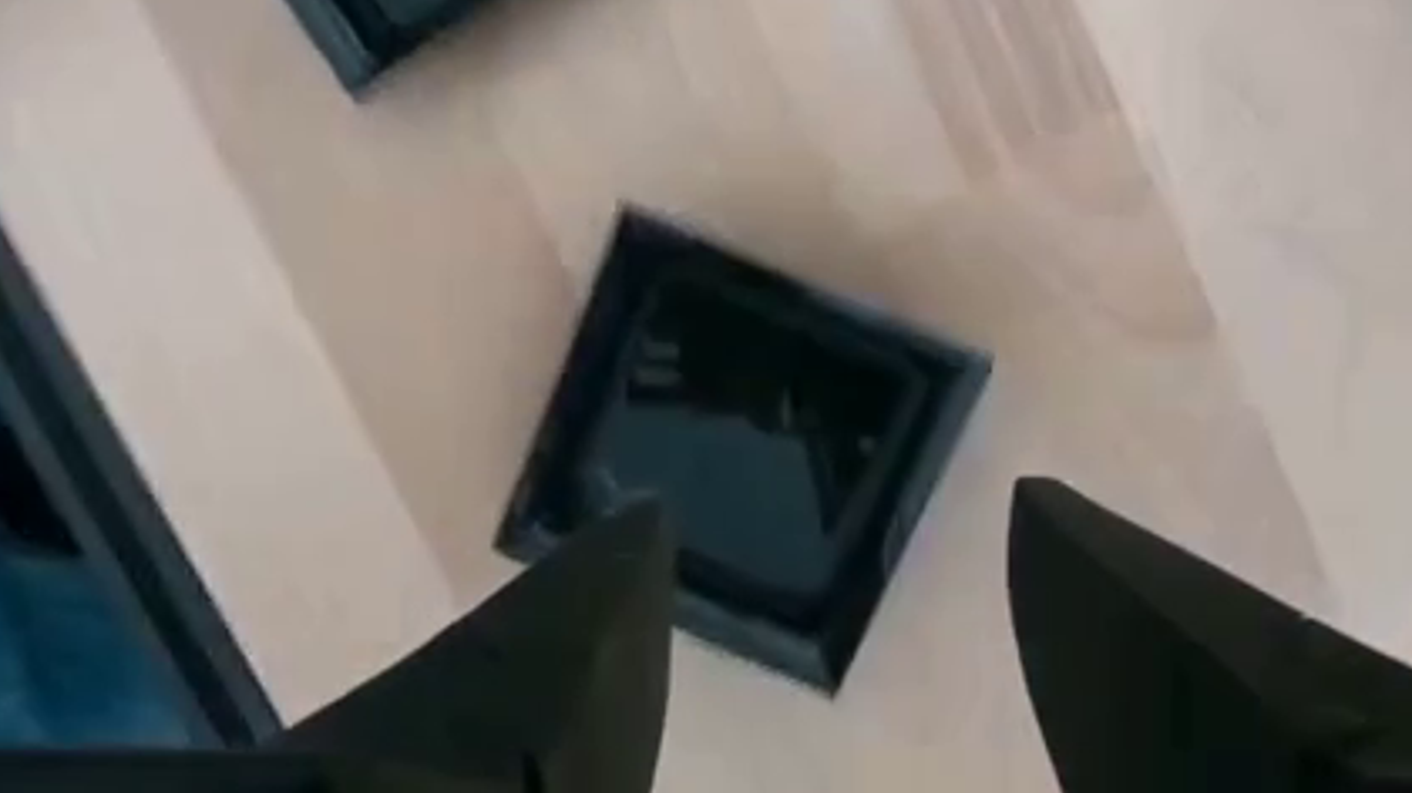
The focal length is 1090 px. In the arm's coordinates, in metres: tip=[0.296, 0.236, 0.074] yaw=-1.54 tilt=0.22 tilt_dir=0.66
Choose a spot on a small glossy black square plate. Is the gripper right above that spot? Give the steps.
Small glossy black square plate: pixel (748, 441)
Going straight down, the gripper lands at: (850, 377)
Error right in the image ≈ -0.016 m
Error up in the image ≈ -0.011 m
Image right, in the arm's axes = (cos(yaw), sin(yaw)) = (cos(-1.54), sin(-1.54)) = (0.031, -1.000)
Image up, in the arm's axes = (-sin(yaw), cos(yaw)) = (1.000, 0.031)
Move = error right × image right + error up × image up = -0.016 × (0.031, -1.000) + (-0.011) × (1.000, 0.031) = (-0.011, 0.016) m
Goal = tip + move = (0.296, 0.236) + (-0.011, 0.016) = (0.285, 0.252) m
Distance to move = √((-0.011)² + 0.016²) = 0.019 m
Lined up (within 0.02 m)? 0.019 < 0.02, so yes
